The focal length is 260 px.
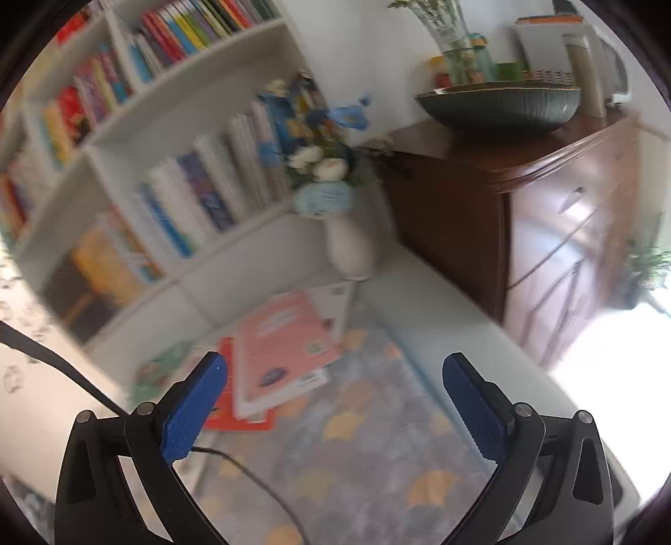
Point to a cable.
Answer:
(252, 474)

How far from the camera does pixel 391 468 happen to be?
0.800ft

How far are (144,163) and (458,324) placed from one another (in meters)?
0.795

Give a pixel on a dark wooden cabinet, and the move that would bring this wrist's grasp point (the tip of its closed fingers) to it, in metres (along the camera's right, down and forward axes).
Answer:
(524,218), offset (0.233, -0.109, 0.112)

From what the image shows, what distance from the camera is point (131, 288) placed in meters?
0.510

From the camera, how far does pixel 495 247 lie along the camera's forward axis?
275 mm

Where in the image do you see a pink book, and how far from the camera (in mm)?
(285,340), 483 mm

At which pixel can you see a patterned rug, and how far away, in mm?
[357, 461], 265 mm

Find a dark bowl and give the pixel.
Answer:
[499,105]

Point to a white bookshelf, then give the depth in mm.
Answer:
[168, 138], 494 mm

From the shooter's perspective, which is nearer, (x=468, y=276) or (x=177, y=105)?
(x=468, y=276)

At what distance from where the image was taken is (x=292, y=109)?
0.431 meters

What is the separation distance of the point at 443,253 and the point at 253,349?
0.405 metres

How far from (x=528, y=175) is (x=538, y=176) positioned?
0.057 ft

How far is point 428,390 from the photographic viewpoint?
30.8 centimetres

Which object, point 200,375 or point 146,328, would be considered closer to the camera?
point 200,375

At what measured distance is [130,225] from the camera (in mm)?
427

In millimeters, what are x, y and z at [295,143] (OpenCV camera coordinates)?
(-79, -282, 477)

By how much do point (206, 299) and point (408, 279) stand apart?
455 mm

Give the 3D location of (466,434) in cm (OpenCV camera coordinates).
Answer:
(16.2, 18.8, 24.1)

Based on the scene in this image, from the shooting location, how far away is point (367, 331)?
17.00 inches

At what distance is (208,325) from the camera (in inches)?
23.22
